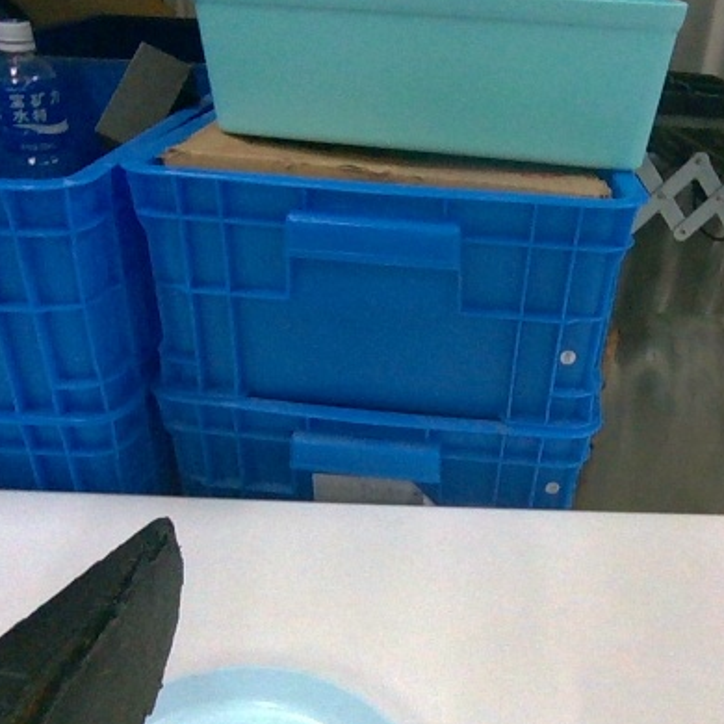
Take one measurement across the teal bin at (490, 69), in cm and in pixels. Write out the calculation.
True span ≈ 30.1 cm
Opposite edges: (203, 47), (664, 83)
Span in the image = √((664 − 203)² + (83 − 47)²) = 462 px
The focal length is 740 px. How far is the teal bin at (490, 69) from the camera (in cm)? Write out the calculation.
Distance = focal length × true span ÷ span in the image = 740 × 30.1 ÷ 462 = 48.2 cm
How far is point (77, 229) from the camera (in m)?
0.419
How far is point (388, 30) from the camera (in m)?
0.464
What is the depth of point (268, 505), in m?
0.490
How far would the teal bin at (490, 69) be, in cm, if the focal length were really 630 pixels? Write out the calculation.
Distance = focal length × true span ÷ span in the image = 630 × 30.1 ÷ 462 = 41.0 cm
